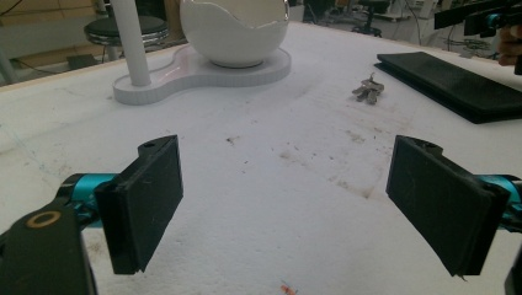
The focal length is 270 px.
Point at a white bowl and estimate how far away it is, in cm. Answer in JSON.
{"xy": [234, 28], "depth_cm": 29.3}
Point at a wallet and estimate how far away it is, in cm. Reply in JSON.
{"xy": [477, 97], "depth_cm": 30.0}
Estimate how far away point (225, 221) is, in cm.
16.4
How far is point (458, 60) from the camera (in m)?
0.484
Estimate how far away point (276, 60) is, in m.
0.384
